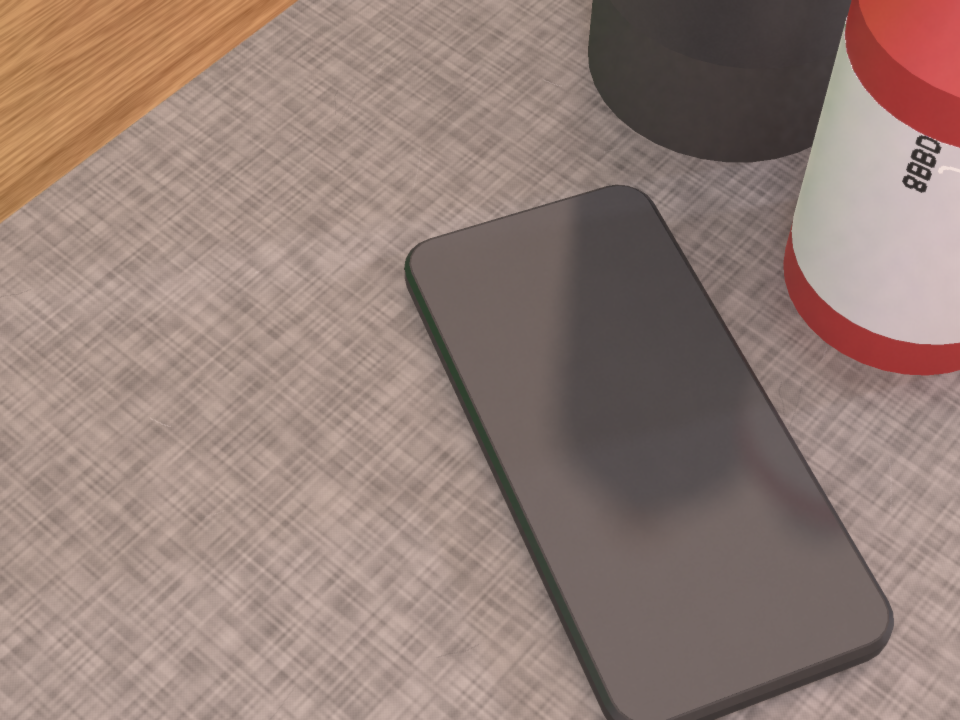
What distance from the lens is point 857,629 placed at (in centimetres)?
40.1

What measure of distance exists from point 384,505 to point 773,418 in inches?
4.17

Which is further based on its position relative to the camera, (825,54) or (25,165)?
(25,165)

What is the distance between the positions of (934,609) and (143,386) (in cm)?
21.8

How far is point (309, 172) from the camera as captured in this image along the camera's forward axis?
494mm

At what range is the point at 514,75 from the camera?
51.8cm

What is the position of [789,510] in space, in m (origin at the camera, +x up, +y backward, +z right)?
(-0.039, -0.420, 0.079)

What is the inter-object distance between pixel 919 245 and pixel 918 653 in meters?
0.102

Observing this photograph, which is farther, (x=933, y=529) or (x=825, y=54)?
(x=825, y=54)

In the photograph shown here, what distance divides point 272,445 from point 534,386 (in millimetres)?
72

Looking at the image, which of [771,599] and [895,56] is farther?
[771,599]

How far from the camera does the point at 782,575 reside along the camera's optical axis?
0.409 metres

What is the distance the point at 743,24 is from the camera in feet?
1.482

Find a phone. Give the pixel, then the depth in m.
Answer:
(643, 461), 0.427 m

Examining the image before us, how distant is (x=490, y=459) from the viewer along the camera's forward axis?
430mm

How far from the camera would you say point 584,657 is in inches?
15.63

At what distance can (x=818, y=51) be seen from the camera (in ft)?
1.524

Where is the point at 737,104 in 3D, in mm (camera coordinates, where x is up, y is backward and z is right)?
(75, -477, 75)
